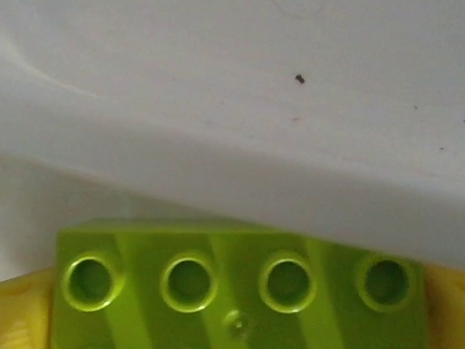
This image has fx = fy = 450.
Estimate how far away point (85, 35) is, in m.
0.10
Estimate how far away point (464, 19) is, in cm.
9.9
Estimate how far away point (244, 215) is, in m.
0.10
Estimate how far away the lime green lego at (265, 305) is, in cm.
7.4
